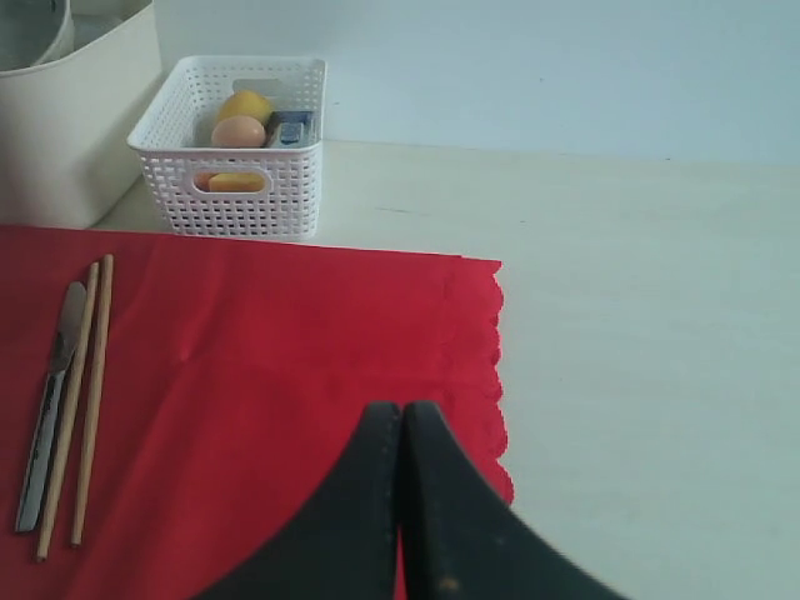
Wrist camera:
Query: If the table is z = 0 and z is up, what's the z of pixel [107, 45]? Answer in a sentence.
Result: Relative to the table, the height of pixel [107, 45] is 13cm.
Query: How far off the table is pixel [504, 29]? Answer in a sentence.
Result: Measured up from the table, pixel [504, 29] is at 12cm.
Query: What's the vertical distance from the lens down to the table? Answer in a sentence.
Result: The camera is 30cm above the table.
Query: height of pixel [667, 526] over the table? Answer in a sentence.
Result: Pixel [667, 526] is 0cm above the table.
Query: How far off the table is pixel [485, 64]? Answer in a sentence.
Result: Relative to the table, the height of pixel [485, 64] is 9cm.
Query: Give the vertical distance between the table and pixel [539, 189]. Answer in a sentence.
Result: Measured up from the table, pixel [539, 189] is at 0cm.
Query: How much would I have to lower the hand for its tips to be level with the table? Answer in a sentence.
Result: The tool tip's height over the table is 20cm.
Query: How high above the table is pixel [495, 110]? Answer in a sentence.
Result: Measured up from the table, pixel [495, 110] is at 4cm.
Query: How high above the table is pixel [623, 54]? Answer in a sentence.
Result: Relative to the table, the height of pixel [623, 54] is 11cm.
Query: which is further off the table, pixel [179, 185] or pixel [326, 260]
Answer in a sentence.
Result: Of pixel [179, 185] and pixel [326, 260], pixel [179, 185] is higher.
